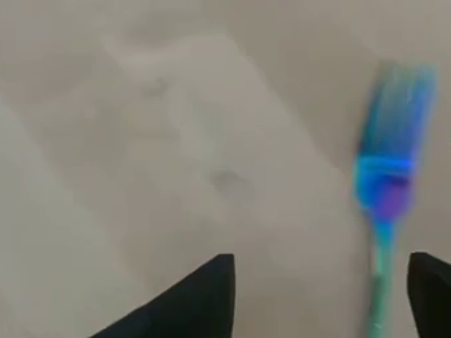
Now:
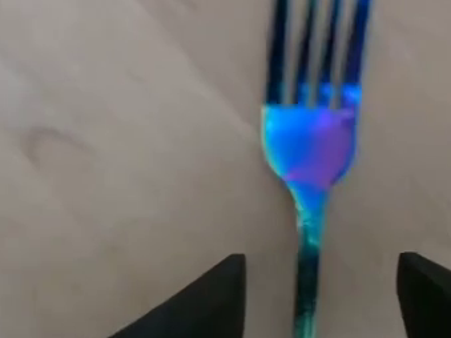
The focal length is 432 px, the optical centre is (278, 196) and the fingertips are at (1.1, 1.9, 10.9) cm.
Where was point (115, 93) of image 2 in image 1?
[267, 154]
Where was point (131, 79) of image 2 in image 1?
[277, 146]
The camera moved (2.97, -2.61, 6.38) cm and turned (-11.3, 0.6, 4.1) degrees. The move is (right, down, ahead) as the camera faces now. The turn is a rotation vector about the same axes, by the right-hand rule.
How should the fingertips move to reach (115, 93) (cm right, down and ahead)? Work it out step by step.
In image 1: (267, 154)
Lens distortion: small
Without the rotation = (267, 154) rotated by (11.3, -0.6, -4.1) degrees = (256, 66)
Disparity in x = 256 − 115 = 141 px
Pixels from centre = 256 − 278 = -22 px
Depth = (focal length × move right − pixels from centre × move ahead) ÷ disparity = (432 × 2.97 − (-22) × 6.38) ÷ 141 = (1283.04 − (-140.36)) ÷ 141 = 1423.4 ÷ 141 = 10.1 cm
Right of the camera = (x − centre x) × depth ÷ focal length = (115 − 278) × 10.1 ÷ 432 = -3.8 cm
Down from the camera = (y − centre y) × depth ÷ focal length = (93 − 196) × 10.1 ÷ 432 = -2.4 cm
From the fingertips = (right, down, depth) − fingertips = (-3.8, -2.4, 10.1) − (1.1, 1.9, 10.9) = (-4.9, -4.3, -0.8) cm
Between the fingers? no
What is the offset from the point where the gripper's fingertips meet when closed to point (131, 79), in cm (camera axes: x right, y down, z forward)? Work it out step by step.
In image 1: (277, 146)
Lens distortion: small
Without the rotation = (277, 146) rotated by (11.3, -0.6, -4.1) degrees = (265, 57)
Disparity in x = 265 − 131 = 134 px
Pixels from centre = 265 − 278 = -13 px
Depth = (focal length × move right − pixels from centre × move ahead) ÷ disparity = (432 × 2.97 − (-13) × 6.38) ÷ 134 = (1283.04 − (-82.94)) ÷ 134 = 1365.98 ÷ 134 = 10.2 cm
Right of the camera = (x − centre x) × depth ÷ focal length = (131 − 278) × 10.2 ÷ 432 = -3.5 cm
Down from the camera = (y − centre y) × depth ÷ focal length = (79 − 196) × 10.2 ÷ 432 = -2.8 cm
From the fingertips = (right, down, depth) − fingertips = (-3.5, -2.8, 10.2) − (1.1, 1.9, 10.9) = (-4.6, -4.7, -0.7) cm
Between the fingers? no
